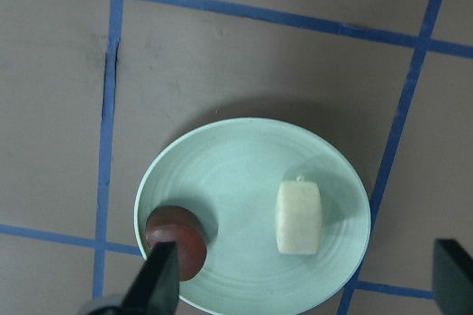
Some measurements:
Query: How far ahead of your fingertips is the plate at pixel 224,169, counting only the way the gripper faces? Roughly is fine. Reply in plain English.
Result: The fingertips would come level with the plate at pixel 224,169 after a forward move of 20 cm.
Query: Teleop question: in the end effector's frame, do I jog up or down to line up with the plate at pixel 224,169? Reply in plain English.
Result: In the end effector's frame, the vertical direction toward the plate at pixel 224,169 is down.
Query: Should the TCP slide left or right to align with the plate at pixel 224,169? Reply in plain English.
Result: To bring the tool in line with the plate at pixel 224,169, nudge it left.
